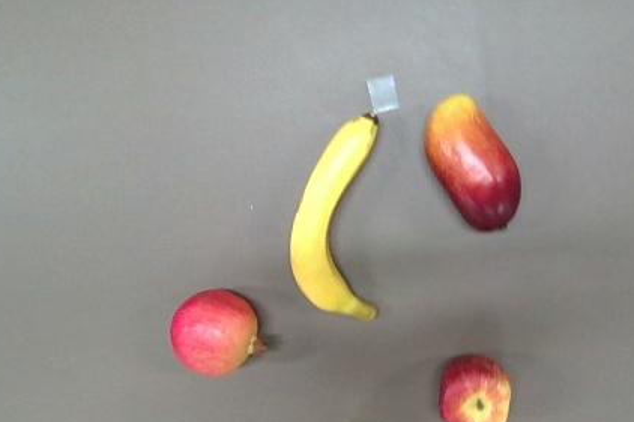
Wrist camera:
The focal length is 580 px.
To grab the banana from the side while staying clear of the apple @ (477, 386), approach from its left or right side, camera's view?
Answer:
left
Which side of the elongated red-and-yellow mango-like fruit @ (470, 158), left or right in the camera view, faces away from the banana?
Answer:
right
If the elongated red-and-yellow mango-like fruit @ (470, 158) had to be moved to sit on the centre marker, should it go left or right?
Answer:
left
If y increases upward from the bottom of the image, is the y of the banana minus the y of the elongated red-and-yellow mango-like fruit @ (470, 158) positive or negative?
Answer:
negative
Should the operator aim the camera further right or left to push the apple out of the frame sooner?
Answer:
left
